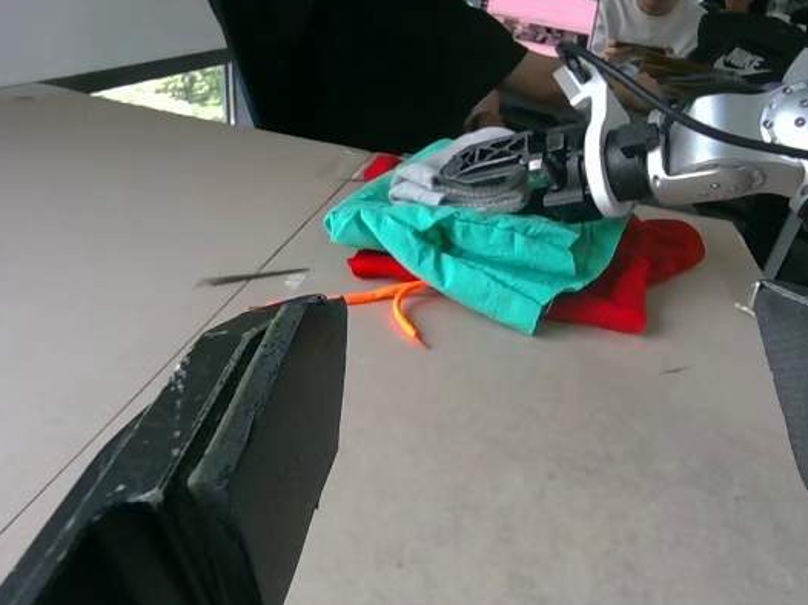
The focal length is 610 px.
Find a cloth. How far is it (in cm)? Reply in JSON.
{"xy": [503, 264], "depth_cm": 38.5}
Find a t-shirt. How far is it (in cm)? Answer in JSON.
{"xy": [386, 20], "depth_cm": 92.4}
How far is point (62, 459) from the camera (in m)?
0.25
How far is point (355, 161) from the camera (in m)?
0.60
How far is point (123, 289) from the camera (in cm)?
35.9
